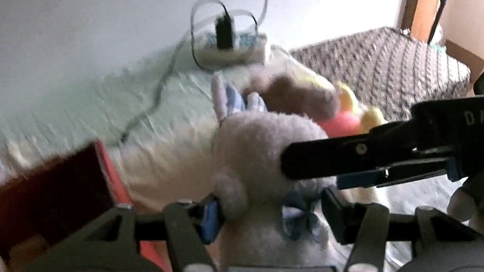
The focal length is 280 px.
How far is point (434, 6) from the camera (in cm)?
131.3
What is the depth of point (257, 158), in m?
0.123
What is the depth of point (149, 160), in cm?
39.7
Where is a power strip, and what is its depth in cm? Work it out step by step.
Position in the image: (251, 48)
Endpoints: (195, 49), (270, 49)
Span in pixels = 270 − 195 = 75 px
Real span ≈ 17.3 cm
Depth = focal length × real span ÷ span in pixels = 280 × 17.3 ÷ 75 = 64.6 cm
